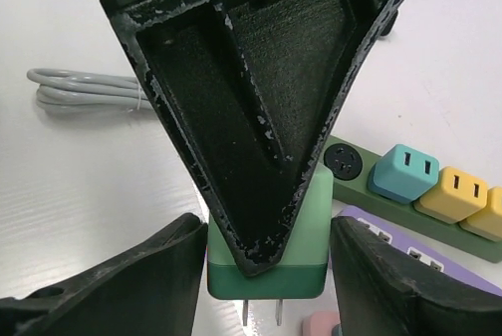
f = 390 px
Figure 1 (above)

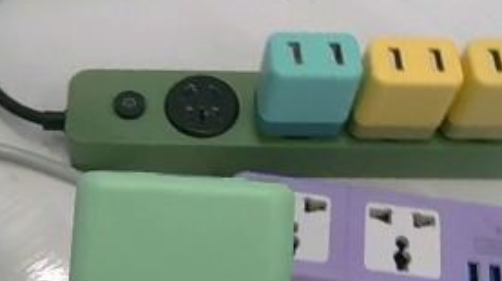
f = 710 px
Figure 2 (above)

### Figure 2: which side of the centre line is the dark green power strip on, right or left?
left

